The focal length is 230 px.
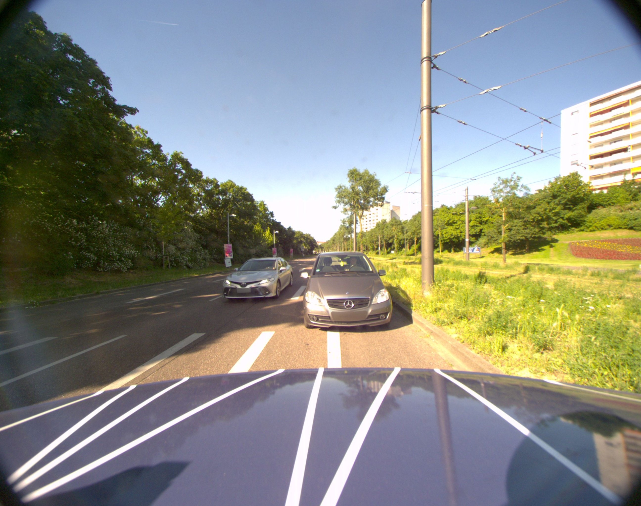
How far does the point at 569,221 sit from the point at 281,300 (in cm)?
4909

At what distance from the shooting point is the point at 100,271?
14.1 m

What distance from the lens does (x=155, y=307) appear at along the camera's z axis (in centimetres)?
771

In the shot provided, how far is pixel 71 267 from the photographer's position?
11822 mm

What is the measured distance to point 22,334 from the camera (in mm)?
5358

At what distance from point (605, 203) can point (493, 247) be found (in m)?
15.9

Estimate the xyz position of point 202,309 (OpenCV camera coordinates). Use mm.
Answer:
(-3820, 1729, 7227)

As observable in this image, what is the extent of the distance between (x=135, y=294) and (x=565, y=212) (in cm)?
5351

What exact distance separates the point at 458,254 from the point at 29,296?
184 feet

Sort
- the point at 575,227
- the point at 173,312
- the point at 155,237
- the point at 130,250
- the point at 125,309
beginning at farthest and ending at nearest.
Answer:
1. the point at 575,227
2. the point at 155,237
3. the point at 130,250
4. the point at 125,309
5. the point at 173,312

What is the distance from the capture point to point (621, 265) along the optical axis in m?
22.0

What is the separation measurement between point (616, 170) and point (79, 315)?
96.5 metres

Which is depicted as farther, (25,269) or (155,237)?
(155,237)

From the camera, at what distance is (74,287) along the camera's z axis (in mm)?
11548

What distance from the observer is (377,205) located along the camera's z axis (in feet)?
56.1

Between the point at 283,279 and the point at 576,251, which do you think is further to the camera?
the point at 576,251

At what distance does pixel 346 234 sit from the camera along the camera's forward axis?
37.5 meters

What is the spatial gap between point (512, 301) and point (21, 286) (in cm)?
1880

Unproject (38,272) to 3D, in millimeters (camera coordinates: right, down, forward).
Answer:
(-14353, 856, 11418)

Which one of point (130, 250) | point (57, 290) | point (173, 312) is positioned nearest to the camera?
point (173, 312)

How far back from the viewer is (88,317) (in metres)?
6.70

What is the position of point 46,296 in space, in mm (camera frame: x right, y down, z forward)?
(-11405, 1696, 9341)

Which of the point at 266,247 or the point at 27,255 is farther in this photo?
the point at 266,247
